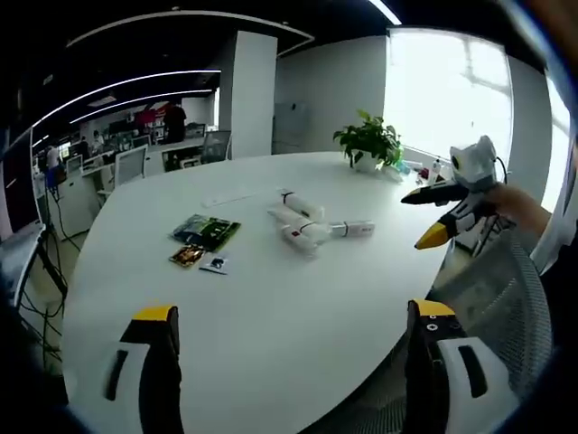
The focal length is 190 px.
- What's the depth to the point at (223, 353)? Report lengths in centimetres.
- 18.8 centimetres.
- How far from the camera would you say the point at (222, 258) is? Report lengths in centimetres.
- 35.2 centimetres.
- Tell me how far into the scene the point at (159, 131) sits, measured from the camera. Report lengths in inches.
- 125.9 inches.
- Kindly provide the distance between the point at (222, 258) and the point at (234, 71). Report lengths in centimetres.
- 297.5 centimetres.
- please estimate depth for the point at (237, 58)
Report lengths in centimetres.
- 204.4 centimetres.
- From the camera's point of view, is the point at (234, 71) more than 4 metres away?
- No.
